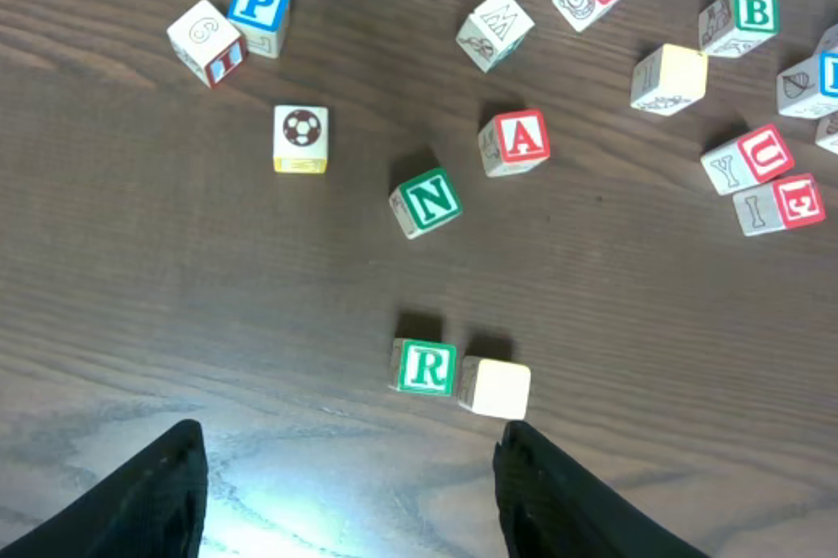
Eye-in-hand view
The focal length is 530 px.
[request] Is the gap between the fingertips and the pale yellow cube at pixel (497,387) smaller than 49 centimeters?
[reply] yes
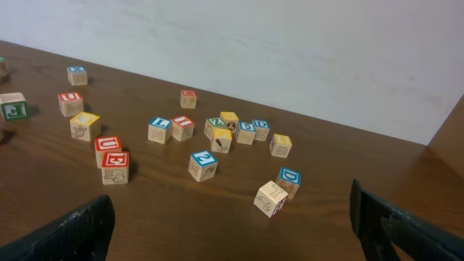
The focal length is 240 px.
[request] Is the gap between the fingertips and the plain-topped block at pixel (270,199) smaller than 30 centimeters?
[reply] yes
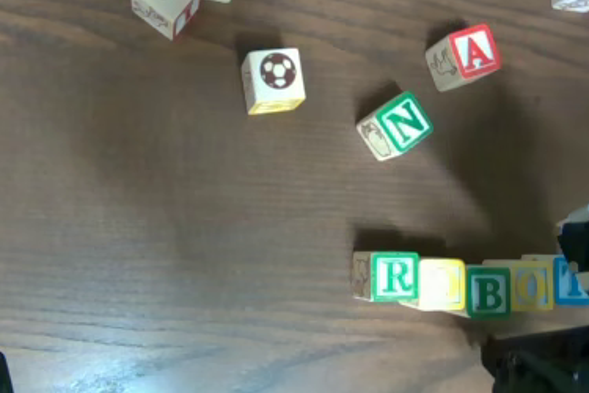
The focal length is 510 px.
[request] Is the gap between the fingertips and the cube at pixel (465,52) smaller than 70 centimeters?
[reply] yes
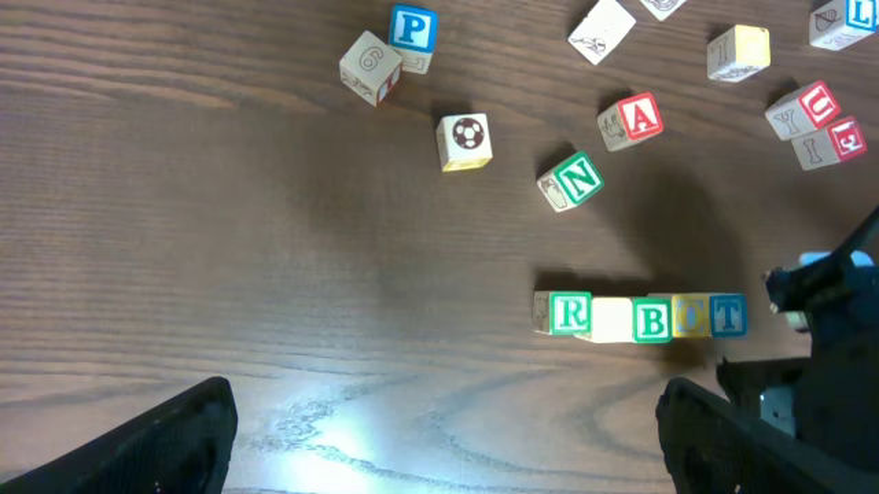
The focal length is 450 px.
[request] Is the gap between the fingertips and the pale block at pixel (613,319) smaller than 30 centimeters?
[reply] yes
